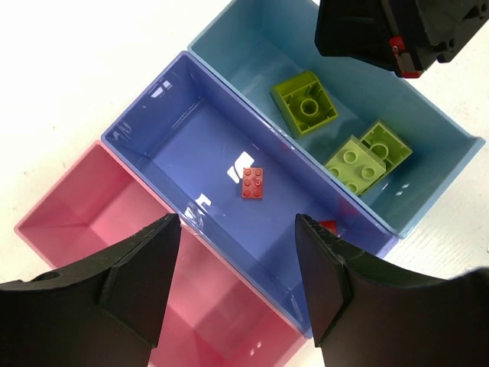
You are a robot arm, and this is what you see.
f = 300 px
Q1. Down or up: in the picture, where is the medium blue bin near column 258, row 43 compared with the pink bin near column 219, row 324? Return JSON.
A1. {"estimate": "up"}

Q2. Moving the pink bin near column 219, row 324 toward the red lego near column 252, row 175: up or down, as seen in the picture? Return JSON.
A2. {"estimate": "up"}

